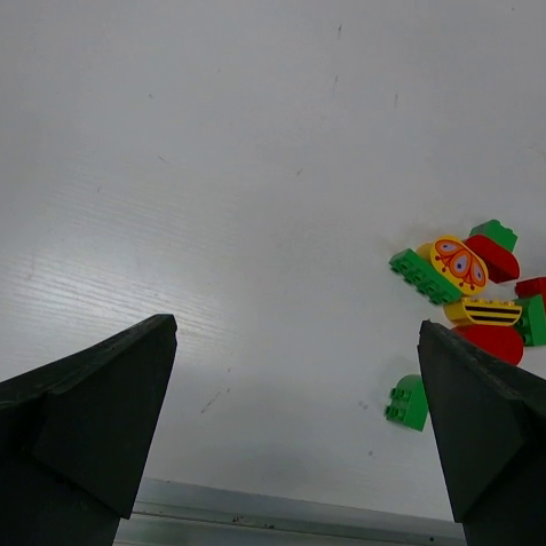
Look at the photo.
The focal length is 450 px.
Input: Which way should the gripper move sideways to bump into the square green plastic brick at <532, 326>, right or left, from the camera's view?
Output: right
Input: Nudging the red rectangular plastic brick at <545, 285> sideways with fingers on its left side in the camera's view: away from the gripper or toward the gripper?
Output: away from the gripper
